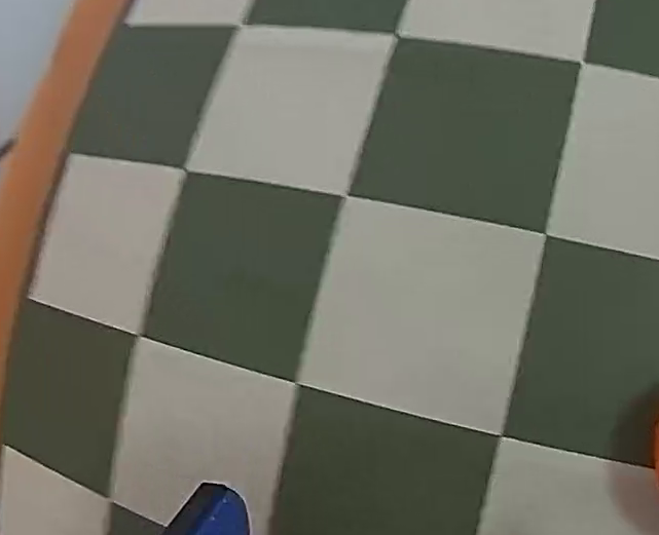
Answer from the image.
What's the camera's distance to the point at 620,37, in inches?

8.8 inches from the camera.

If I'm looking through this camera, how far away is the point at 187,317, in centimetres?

Close to 26.0 centimetres.

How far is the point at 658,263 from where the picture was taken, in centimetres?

It's 20.2 centimetres away.

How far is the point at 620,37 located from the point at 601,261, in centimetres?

I get 9.6 centimetres.

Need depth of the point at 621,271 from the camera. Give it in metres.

Roughly 0.206 metres.

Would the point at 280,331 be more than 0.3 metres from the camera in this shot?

Nope.

